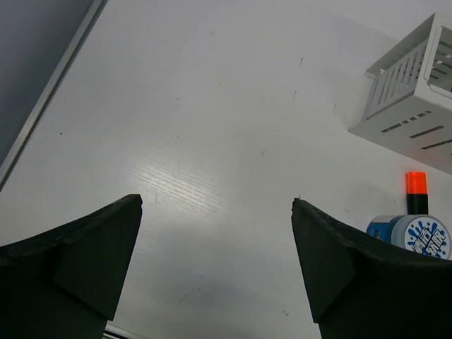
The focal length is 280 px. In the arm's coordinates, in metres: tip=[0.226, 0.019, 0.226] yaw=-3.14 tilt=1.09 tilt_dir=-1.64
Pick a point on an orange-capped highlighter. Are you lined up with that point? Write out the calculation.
Orange-capped highlighter: pixel (417, 179)
Where the gripper would land if lowered straight down: (198, 218)
Gap right in the picture: about 0.308 m
Gap up in the picture: about 0.059 m
Picture right, in the arm's axes = (cos(yaw), sin(yaw)) = (cos(-3.14), sin(-3.14)) = (-1.000, -0.002)
Picture up, in the arm's axes = (-sin(yaw), cos(yaw)) = (0.002, -1.000)
Move = gap right * picture right + gap up * picture up = 0.308 * (-1.000, -0.002) + 0.059 * (0.002, -1.000) = (-0.308, -0.060) m
New position = tip + move = (0.226, 0.019) + (-0.308, -0.060) = (-0.082, -0.041) m
Distance to move = sqrt((-0.308)^2 + (-0.060)^2) = 0.314 m
Lined up (within 0.02 m)? 0.314 >= 0.02, so no
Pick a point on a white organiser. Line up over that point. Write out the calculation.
White organiser: pixel (407, 119)
Where the gripper would land if lowered straight down: (198, 218)
Gap right in the picture: about 0.241 m
Gap up in the picture: about 0.118 m
Picture right, in the arm's axes = (cos(yaw), sin(yaw)) = (cos(-3.14), sin(-3.14)) = (-1.000, -0.002)
Picture up, in the arm's axes = (-sin(yaw), cos(yaw)) = (0.002, -1.000)
Move = gap right * picture right + gap up * picture up = 0.241 * (-1.000, -0.002) + 0.118 * (0.002, -1.000) = (-0.241, -0.118) m
New position = tip + move = (0.226, 0.019) + (-0.241, -0.118) = (-0.015, -0.099) m
Distance to move = sqrt((-0.241)^2 + (-0.118)^2) = 0.268 m
Lined up before moving (within 0.02 m)? 0.268 >= 0.02, so no
